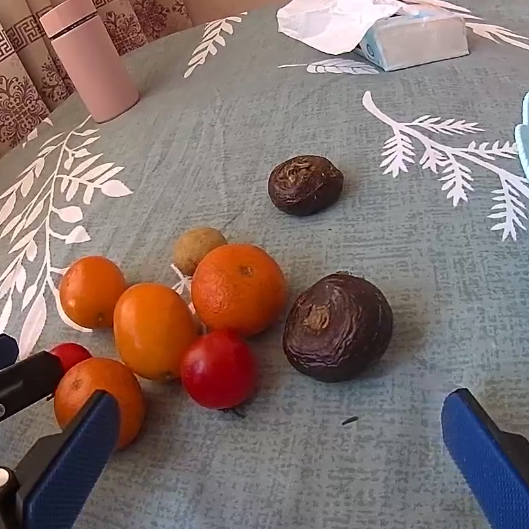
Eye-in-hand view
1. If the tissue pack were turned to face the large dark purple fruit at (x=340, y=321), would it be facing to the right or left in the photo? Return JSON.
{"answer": "left"}
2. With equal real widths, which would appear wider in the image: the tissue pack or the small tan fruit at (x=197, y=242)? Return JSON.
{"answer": "the small tan fruit"}
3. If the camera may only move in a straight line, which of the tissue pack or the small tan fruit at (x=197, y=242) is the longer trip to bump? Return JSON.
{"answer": "the tissue pack"}
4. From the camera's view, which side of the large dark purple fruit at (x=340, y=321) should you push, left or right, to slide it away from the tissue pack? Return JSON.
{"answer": "right"}
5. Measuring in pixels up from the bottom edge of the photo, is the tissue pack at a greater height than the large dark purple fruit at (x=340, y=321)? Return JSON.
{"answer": "yes"}
